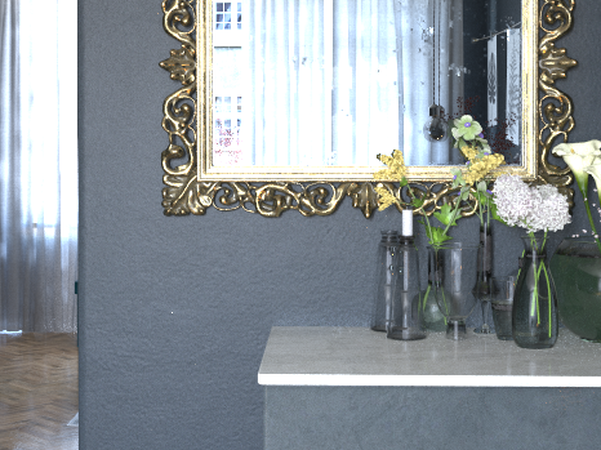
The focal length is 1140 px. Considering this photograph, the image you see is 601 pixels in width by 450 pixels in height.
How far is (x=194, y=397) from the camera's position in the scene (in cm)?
299

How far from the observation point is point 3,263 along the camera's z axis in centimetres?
877

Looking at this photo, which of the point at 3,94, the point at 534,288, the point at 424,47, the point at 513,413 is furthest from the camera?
the point at 3,94

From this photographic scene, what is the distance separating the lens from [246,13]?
289cm

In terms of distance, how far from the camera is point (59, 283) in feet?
28.6

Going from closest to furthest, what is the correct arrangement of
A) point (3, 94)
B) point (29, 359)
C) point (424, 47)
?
point (424, 47) → point (29, 359) → point (3, 94)

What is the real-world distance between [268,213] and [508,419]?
0.86 m

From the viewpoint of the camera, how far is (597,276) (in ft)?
8.64

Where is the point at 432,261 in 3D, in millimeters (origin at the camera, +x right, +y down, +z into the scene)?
(316, 85, 2756)

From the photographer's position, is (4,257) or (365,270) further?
(4,257)

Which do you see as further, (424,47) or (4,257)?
(4,257)

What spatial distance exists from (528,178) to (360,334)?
0.58 metres

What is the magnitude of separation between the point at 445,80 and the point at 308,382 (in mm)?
940

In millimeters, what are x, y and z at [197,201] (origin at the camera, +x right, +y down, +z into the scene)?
(-263, -60, 2927)

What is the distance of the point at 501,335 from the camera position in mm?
2754

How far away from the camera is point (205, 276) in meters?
2.96

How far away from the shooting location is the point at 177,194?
9.58 ft

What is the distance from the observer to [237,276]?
2.96m

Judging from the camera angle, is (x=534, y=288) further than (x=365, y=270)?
No

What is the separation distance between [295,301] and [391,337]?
311 mm

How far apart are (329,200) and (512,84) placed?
0.55 m

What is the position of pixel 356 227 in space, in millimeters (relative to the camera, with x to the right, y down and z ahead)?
(144, 6, 2945)

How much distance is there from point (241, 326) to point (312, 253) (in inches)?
10.4
